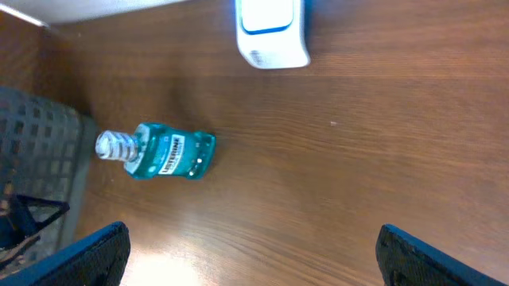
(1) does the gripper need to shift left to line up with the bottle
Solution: yep
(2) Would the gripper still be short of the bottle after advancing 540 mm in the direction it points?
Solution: nope
